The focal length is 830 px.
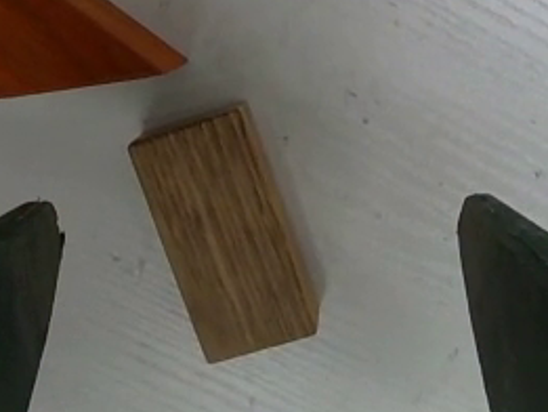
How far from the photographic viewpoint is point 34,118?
21.4 cm

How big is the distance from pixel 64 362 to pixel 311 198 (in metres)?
0.08

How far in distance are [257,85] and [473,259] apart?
0.278 ft

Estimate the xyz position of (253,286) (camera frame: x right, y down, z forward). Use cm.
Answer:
(-0.5, 1.9, 20.6)

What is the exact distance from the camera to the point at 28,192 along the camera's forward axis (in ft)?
0.72

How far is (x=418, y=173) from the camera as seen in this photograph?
20.9cm

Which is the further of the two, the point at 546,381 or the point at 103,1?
the point at 103,1

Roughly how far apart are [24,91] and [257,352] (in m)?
0.09

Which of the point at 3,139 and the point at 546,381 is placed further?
the point at 3,139

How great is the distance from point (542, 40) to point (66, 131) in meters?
0.12

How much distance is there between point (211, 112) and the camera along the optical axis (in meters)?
0.21

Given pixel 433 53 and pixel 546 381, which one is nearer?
pixel 546 381

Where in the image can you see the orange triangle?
(49, 11)

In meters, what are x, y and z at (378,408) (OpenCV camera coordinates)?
(0.028, 0.053, 0.227)

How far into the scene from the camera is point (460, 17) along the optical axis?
19.7 centimetres

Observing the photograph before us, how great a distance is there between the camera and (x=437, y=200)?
0.21m

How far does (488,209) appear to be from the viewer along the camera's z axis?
13.4 cm

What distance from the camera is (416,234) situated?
213 millimetres
